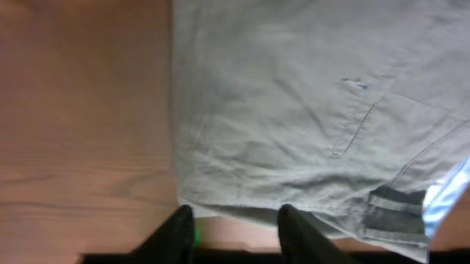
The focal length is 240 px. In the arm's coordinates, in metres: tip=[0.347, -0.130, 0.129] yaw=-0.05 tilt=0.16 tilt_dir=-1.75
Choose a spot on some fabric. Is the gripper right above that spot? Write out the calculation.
Fabric: at (335, 110)
Spot straight below the gripper: (239, 89)
Error right in the image: about 0.082 m
Error up in the image: about -0.018 m
Image right, in the arm's axes = (cos(yaw), sin(yaw)) = (cos(-0.05), sin(-0.05)) = (0.999, -0.050)
Image up, in the arm's axes = (-sin(yaw), cos(yaw)) = (0.050, 0.999)
Move = error right * image right + error up * image up = 0.082 * (0.999, -0.050) + (-0.018) * (0.050, 0.999) = (0.081, -0.022) m
New position = tip + move = (0.347, -0.130) + (0.081, -0.022) = (0.428, -0.152) m
Distance to move = sqrt(0.081^2 + (-0.022)^2) = 0.084 m
Lined up (within 0.02 m)? 0.084 >= 0.02, so no
